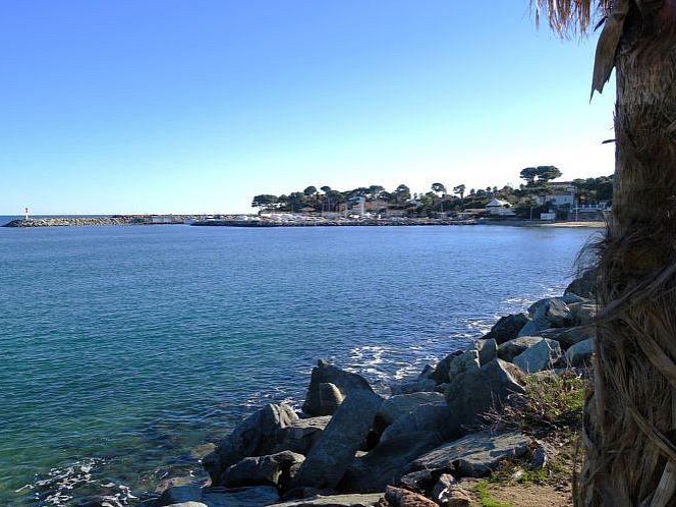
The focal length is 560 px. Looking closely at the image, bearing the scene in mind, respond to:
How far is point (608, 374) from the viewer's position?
11.1 ft

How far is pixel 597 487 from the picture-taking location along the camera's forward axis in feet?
11.4

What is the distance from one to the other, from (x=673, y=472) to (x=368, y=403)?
505 centimetres

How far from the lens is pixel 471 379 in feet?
25.7

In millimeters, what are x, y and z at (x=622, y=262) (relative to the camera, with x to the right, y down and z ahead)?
(1638, 50, 3237)

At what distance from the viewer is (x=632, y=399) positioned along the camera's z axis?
3.28 meters

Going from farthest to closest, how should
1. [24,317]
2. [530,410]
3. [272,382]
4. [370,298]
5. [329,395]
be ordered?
[370,298] → [24,317] → [272,382] → [329,395] → [530,410]

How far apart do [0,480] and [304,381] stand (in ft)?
25.1

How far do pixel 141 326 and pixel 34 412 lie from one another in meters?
9.74

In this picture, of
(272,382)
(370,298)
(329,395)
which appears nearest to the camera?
(329,395)

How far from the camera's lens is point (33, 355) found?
722 inches

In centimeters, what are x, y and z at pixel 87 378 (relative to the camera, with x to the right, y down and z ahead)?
(-711, 353, 1590)

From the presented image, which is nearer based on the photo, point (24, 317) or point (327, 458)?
point (327, 458)

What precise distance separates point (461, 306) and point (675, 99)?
2505 centimetres

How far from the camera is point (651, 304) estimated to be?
318 cm

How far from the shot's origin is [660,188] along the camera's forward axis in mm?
3171

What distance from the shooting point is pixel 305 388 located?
14982mm

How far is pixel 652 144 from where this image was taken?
3162 mm

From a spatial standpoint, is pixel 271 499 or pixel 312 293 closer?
pixel 271 499

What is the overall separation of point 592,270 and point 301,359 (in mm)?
15009

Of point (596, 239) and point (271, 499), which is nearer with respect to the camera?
point (596, 239)

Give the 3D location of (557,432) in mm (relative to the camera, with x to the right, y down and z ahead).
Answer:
(2525, 2058, 6473)

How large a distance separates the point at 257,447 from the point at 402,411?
264 centimetres
